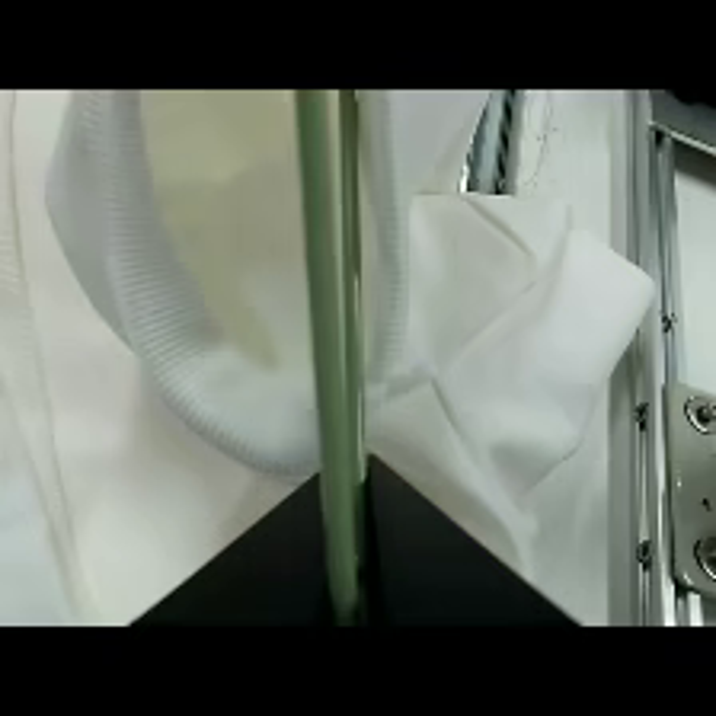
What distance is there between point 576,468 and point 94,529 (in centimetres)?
20.3

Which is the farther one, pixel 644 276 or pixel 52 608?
pixel 644 276

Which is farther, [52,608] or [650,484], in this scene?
[650,484]

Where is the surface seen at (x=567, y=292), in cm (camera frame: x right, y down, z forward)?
(10.2, -3.4, 33.6)

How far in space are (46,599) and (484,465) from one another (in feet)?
0.52

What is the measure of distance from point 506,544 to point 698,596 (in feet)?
0.32

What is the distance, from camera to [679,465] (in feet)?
1.10

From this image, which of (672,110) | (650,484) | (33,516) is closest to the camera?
(33,516)

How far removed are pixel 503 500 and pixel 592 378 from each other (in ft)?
0.24

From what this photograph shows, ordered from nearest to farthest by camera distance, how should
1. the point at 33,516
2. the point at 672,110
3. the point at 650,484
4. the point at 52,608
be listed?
the point at 33,516, the point at 52,608, the point at 650,484, the point at 672,110

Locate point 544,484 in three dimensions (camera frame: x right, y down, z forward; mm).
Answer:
(90, 49, 327)

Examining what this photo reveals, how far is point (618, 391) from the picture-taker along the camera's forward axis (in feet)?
1.20

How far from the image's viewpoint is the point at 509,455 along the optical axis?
29.3 cm

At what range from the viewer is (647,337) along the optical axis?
377 millimetres

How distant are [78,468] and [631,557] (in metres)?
0.23

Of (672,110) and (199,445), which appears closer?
(199,445)

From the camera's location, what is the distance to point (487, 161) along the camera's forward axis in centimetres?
41.2

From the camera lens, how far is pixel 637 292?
0.35 metres

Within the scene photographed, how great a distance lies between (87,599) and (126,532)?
0.03 m

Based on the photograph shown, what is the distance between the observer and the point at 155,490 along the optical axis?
0.27m

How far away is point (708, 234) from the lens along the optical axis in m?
0.44

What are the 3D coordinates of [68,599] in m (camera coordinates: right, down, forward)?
(-0.084, 0.073, 0.243)

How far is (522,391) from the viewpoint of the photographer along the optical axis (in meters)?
0.30
